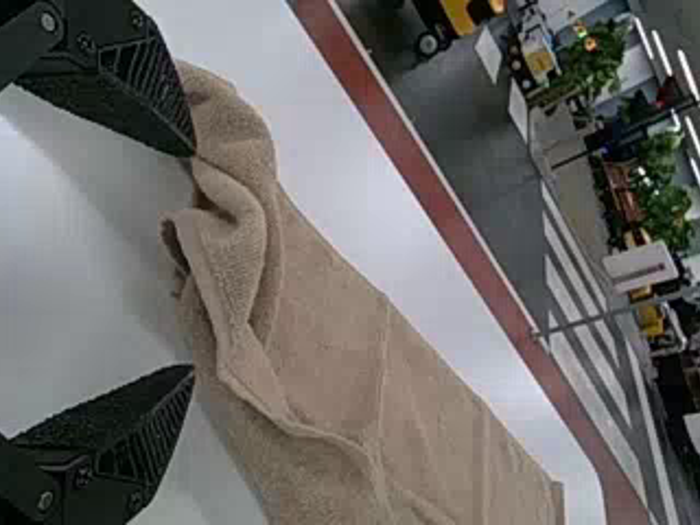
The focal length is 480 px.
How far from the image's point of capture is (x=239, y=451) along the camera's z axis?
0.32 m

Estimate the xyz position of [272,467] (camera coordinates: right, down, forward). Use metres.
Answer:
(-0.052, 0.137, 0.321)

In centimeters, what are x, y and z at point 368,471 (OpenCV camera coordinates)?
(1.4, 15.1, 34.1)

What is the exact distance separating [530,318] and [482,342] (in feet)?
10.73

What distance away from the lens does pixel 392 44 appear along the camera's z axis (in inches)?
134.31

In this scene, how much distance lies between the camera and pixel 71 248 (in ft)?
0.95

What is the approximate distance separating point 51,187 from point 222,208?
102 millimetres

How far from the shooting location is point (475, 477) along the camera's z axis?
0.49 m

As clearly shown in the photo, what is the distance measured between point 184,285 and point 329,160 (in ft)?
0.79

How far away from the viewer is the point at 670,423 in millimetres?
7224

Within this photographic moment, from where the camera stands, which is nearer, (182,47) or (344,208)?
(182,47)

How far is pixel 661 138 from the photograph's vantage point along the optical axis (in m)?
11.21

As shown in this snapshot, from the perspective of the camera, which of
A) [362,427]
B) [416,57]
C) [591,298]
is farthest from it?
[591,298]

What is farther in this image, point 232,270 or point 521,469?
point 521,469

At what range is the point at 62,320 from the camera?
0.892ft

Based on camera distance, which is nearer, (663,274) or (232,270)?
(232,270)

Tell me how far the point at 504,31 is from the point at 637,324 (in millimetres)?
6047

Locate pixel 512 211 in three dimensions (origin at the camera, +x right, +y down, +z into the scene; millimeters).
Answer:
(1563, -493, 4453)

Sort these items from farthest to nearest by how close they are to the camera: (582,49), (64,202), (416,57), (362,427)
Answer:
(582,49) → (416,57) → (362,427) → (64,202)

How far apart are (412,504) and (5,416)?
0.30m

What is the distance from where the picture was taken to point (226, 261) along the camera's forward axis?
321 mm

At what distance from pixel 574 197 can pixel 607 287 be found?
1.70m

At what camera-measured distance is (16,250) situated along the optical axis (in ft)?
0.88
